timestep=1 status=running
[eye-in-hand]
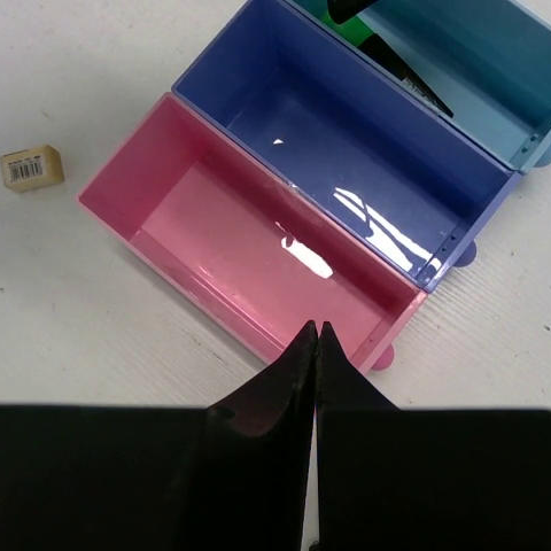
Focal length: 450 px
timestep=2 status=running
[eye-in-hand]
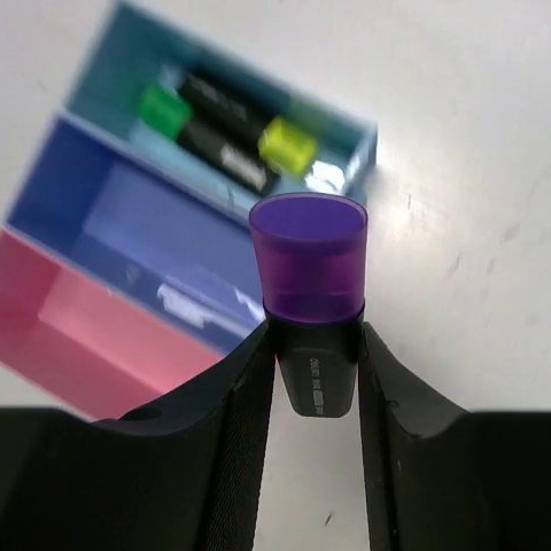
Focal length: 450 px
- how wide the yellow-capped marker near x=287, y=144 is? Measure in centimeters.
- 4 cm
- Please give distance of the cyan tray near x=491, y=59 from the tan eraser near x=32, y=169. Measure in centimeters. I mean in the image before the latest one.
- 30 cm
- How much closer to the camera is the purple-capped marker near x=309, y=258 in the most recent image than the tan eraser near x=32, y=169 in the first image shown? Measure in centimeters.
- 18 cm
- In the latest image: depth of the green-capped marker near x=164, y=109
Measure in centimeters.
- 30 cm
